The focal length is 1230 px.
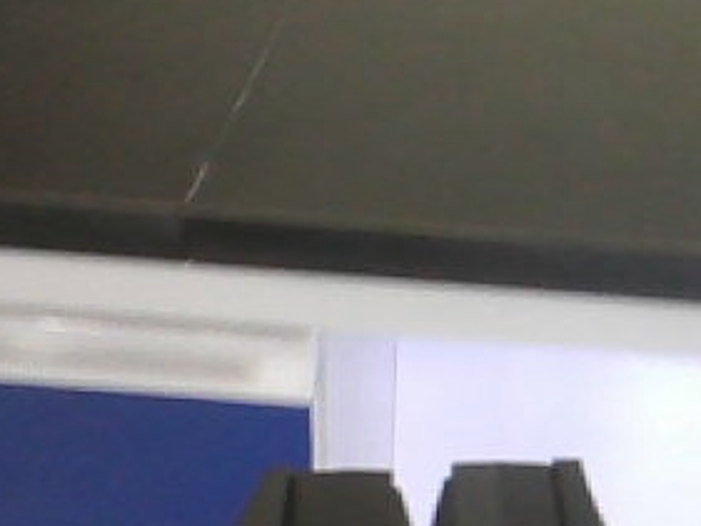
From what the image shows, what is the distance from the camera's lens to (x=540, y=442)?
0.962m

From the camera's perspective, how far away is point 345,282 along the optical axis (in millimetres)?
479

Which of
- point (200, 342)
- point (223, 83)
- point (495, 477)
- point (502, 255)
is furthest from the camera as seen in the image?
point (223, 83)

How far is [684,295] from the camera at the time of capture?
45.4 centimetres

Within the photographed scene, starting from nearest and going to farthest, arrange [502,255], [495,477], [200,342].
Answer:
[495,477]
[502,255]
[200,342]

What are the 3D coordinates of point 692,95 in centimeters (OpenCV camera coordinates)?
(15.5, -7.6, 55.3)

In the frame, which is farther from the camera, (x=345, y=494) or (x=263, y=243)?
(x=263, y=243)

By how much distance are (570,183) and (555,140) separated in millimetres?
35

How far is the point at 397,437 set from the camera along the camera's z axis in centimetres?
94.9

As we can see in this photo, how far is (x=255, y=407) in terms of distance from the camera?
537 mm

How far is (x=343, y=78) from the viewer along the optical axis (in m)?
0.563

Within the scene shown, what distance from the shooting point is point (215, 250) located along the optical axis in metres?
0.481

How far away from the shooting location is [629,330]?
468mm

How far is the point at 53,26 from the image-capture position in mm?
614

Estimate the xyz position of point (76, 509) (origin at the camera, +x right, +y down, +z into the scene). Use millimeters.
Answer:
(-127, 115, 588)

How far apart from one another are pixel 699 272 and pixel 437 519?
35.6 cm

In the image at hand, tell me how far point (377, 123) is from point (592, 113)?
0.095 meters

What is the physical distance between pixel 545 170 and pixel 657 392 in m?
0.468

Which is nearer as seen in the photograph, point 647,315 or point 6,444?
point 647,315

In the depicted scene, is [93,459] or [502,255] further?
[93,459]

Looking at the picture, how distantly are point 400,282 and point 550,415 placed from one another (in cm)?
50.1

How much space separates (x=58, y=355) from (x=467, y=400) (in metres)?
0.459

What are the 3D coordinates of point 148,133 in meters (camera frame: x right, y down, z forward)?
(-0.084, -0.054, 0.522)
